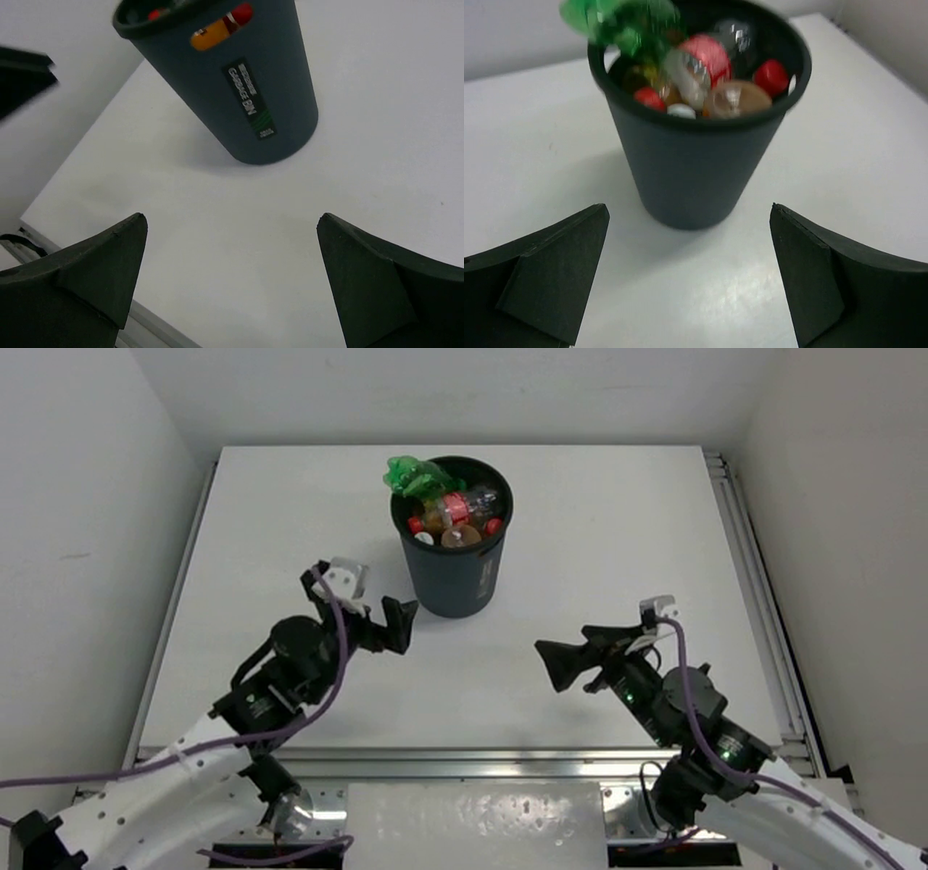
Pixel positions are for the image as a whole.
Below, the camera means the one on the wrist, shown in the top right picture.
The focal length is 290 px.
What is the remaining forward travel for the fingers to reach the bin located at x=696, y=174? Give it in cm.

9.5 cm

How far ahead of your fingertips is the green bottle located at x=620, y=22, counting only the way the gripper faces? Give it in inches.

5.6 in

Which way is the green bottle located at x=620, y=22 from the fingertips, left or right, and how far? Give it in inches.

left by 2.0 in

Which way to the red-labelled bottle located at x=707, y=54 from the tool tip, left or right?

right

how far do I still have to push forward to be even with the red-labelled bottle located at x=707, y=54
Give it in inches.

6.3 in

